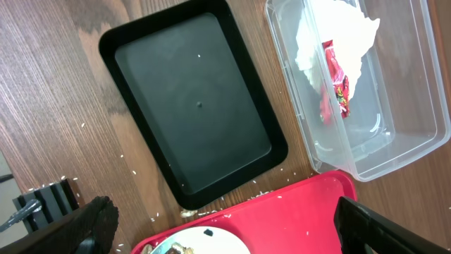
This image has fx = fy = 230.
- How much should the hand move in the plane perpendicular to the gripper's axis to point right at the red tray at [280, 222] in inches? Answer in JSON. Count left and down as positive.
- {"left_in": -3.8, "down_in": 10.0}
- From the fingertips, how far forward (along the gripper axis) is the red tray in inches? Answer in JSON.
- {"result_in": 8.5}
